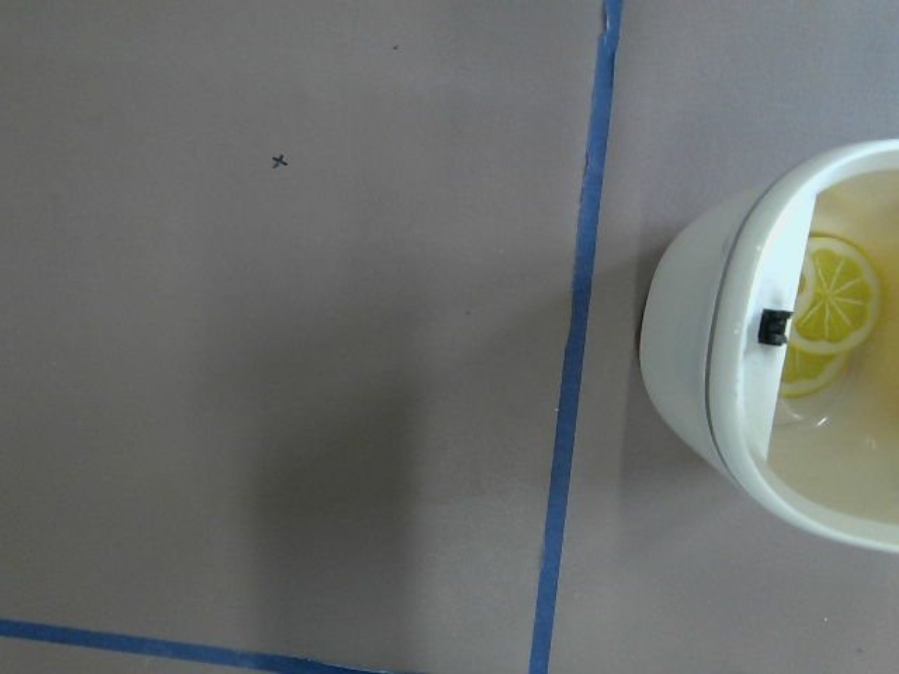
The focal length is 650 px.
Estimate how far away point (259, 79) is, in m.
0.346
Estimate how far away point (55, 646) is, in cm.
36.8
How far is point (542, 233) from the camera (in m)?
0.343
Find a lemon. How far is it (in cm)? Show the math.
Position in the image: (837, 305)
Edge pixels: (828, 354), (849, 244)
Size in the image = √((849 - 828)² + (354 - 244)²) = 112 px
True size ≈ 5.6 cm
Depth = focal length × true size / size in the image = 650 × 5.6 / 112 = 32.5 cm
